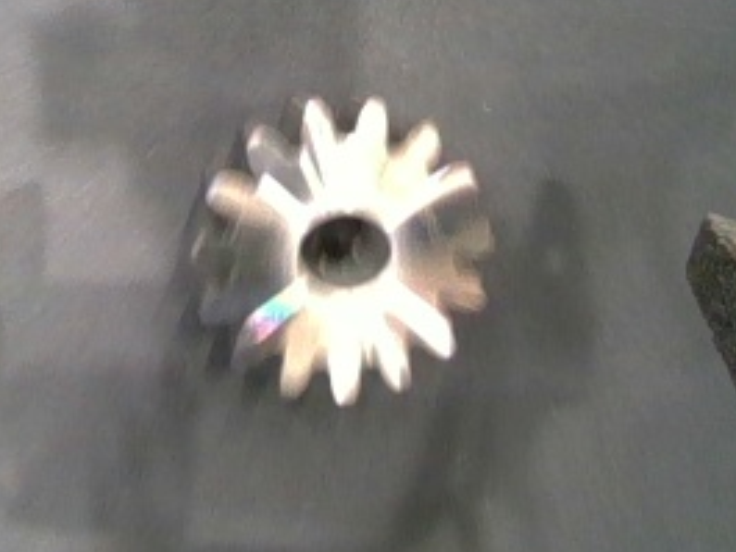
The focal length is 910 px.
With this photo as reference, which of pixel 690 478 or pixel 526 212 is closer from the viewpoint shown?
pixel 526 212

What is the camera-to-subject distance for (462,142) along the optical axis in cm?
18.0

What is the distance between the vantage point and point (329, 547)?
0.199 metres

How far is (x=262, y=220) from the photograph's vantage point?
5.78 inches

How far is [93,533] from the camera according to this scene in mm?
188

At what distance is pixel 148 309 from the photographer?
17.7 cm

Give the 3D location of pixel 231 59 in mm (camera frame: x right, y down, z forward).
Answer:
(-26, -41, 168)

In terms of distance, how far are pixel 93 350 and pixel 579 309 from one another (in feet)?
0.330

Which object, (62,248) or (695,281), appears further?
(62,248)

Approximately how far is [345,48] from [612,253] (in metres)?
0.069

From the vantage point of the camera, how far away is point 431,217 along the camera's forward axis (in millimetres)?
153

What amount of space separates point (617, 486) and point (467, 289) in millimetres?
78

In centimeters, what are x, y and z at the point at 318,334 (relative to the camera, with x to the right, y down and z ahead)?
(-0.9, 1.0, 15.5)

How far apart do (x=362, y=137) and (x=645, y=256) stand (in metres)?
0.076

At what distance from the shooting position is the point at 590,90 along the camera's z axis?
0.182 metres

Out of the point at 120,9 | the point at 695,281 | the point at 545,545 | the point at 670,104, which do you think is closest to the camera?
the point at 695,281

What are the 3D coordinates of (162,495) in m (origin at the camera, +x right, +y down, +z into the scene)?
(-0.044, 0.047, 0.188)

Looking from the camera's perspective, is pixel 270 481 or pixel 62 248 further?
pixel 270 481

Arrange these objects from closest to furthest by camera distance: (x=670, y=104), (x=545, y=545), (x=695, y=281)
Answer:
1. (x=695, y=281)
2. (x=670, y=104)
3. (x=545, y=545)

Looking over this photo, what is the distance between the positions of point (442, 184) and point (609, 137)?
5.0 centimetres

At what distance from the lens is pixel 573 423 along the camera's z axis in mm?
201

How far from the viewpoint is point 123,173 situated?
0.170 m

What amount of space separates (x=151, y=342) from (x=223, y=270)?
0.036 meters
